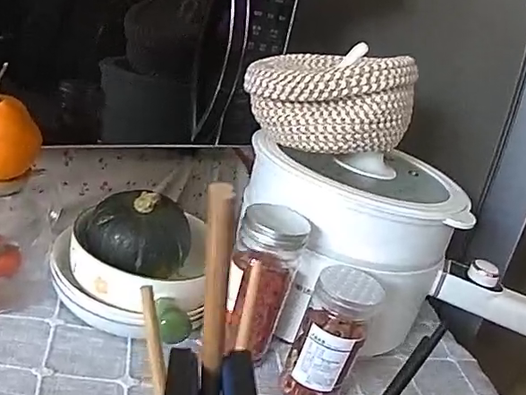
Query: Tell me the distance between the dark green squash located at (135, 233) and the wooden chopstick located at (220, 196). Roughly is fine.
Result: about 36 centimeters
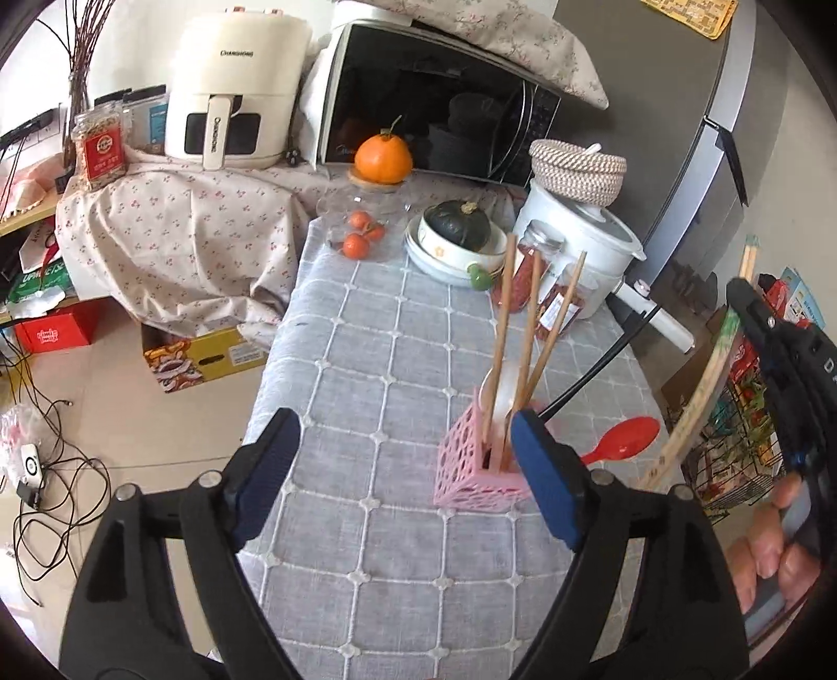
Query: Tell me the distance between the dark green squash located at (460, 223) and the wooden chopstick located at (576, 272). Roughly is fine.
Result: about 28 centimeters
